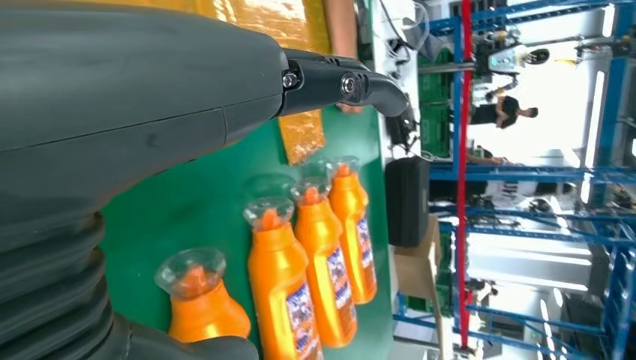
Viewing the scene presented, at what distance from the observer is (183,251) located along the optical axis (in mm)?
333

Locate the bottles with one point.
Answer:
(289, 292)

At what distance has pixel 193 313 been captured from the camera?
0.993ft

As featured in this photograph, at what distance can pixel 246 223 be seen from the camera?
0.423 meters

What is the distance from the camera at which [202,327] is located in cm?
30.5

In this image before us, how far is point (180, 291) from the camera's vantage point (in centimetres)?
30.1
